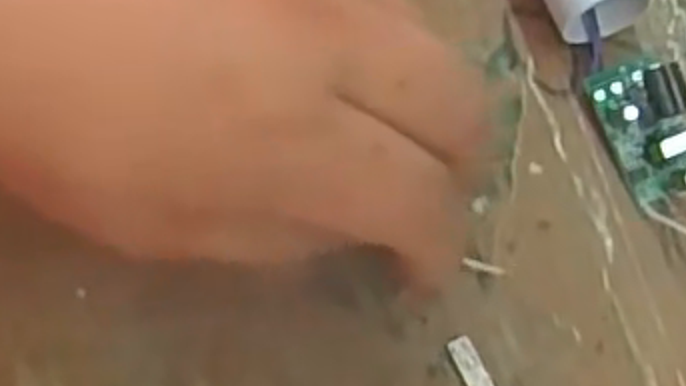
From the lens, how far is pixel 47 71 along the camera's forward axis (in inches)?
8.38

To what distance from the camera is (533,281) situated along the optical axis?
0.937 ft

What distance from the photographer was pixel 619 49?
0.294 meters

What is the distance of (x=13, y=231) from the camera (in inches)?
12.16

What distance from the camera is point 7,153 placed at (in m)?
0.225

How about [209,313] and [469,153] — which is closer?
[469,153]

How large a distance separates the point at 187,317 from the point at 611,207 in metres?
0.115

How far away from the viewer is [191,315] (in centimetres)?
29.6

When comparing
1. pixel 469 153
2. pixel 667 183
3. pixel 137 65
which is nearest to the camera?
pixel 137 65

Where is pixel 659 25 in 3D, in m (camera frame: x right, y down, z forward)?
(0.084, -0.045, 0.291)

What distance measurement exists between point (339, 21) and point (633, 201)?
10.5cm

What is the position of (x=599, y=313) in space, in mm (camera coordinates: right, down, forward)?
(66, 31, 282)

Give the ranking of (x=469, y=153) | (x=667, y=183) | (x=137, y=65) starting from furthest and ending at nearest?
(x=667, y=183) > (x=469, y=153) > (x=137, y=65)

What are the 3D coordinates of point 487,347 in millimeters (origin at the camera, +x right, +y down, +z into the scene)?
(37, 40, 284)

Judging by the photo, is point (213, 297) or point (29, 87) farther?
point (213, 297)

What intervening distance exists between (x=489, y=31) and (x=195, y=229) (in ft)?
0.351

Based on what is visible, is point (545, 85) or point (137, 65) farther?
point (545, 85)

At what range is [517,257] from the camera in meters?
0.287

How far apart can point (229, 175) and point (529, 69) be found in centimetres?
11.2

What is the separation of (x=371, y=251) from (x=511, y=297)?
0.125 ft

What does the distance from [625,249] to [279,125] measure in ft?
0.372

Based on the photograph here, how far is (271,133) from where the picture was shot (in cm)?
21.3

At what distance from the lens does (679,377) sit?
0.905 feet
